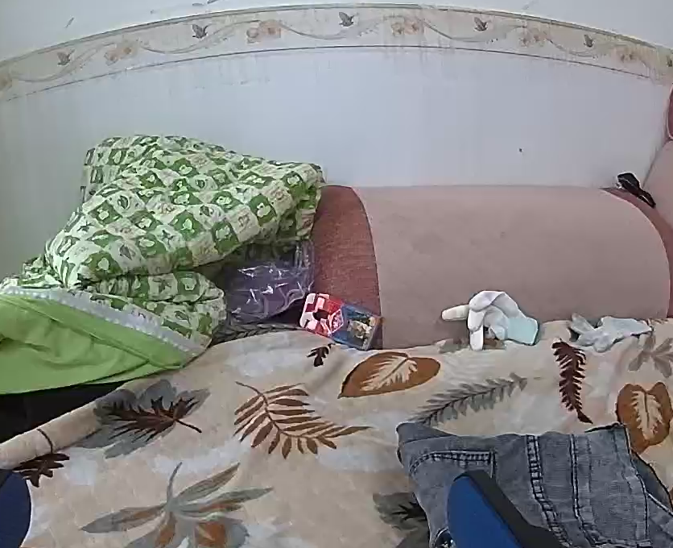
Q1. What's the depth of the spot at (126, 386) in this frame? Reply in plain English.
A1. Approximately 56.5 centimeters.

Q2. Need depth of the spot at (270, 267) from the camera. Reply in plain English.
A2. Estimated at 81.9 centimeters.

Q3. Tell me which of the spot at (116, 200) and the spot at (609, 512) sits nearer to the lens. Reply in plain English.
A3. It's the spot at (609, 512).

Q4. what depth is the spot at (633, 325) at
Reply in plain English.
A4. I'd estimate 79.2 centimeters.

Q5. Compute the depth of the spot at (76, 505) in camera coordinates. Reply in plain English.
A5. Approximately 38.8 centimeters.

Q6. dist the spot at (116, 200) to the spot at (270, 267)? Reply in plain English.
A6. Approximately 27.6 centimeters.

